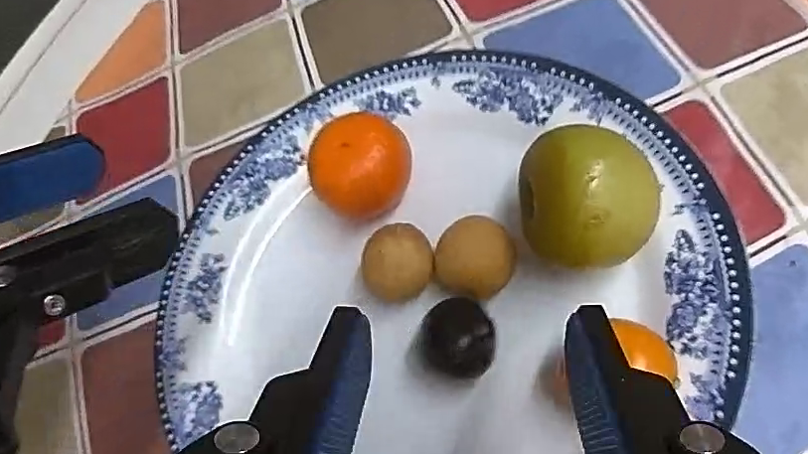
What's the minimum gripper opening that fits around the green apple near (588,196)? I need it in cm.
4.6 centimeters
The blue-and-white plate near (221,270) and the dark plum near (456,337): which is further from the camera?
The blue-and-white plate
Estimate the camera's range to the green apple near (588,196). I need it in cm.
18.0 centimeters
